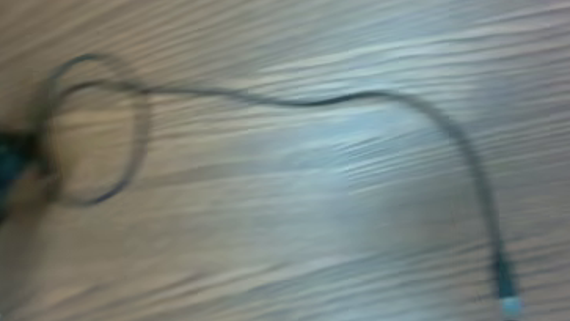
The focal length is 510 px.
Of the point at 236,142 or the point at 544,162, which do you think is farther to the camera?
the point at 236,142

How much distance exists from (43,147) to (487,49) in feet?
1.315

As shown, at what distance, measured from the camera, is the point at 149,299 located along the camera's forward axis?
0.458 metres

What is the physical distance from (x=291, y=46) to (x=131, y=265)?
0.243 meters

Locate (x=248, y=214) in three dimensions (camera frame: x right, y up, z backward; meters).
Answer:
(-0.032, -0.046, -0.437)

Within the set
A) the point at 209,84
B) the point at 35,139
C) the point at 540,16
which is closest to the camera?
the point at 540,16

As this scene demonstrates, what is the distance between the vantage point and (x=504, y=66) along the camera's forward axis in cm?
39.3

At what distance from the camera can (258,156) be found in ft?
1.421

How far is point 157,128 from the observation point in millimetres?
451

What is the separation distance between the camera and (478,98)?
1.303ft

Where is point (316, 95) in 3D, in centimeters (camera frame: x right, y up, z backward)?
(2.5, 5.3, -42.2)

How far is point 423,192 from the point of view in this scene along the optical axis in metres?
0.407

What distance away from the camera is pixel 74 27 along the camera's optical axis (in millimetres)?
466

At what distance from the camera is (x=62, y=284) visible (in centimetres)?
47.7

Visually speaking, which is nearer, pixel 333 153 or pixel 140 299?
pixel 333 153

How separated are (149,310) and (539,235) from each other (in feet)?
1.079

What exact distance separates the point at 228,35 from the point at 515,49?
0.225 m

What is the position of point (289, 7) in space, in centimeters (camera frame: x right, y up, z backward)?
(0.3, 12.7, -42.4)

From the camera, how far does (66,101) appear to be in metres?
0.469

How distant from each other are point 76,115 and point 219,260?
0.192m

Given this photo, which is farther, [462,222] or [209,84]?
[209,84]

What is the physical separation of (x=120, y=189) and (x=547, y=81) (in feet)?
1.185

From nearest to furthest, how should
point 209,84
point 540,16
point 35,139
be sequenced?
point 540,16 < point 209,84 < point 35,139
